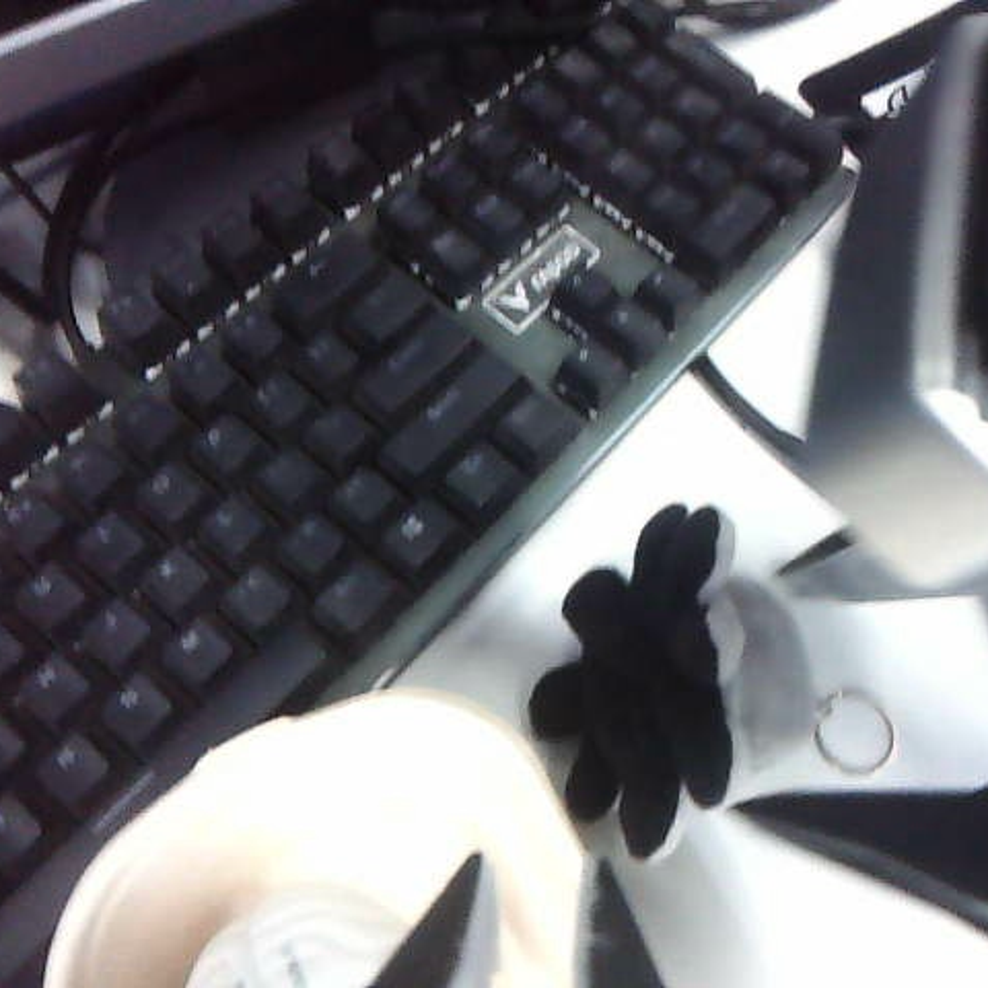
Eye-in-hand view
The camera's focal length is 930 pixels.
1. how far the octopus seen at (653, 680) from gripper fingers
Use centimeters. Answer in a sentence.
The gap from the gripper tips to the octopus seen at (653, 680) is around 14.6 centimetres.
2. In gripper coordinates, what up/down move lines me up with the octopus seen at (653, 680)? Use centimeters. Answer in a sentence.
For the arm to point straight at the octopus seen at (653, 680), its up/down shift in the gripper's own frame is 7.9 centimetres down.
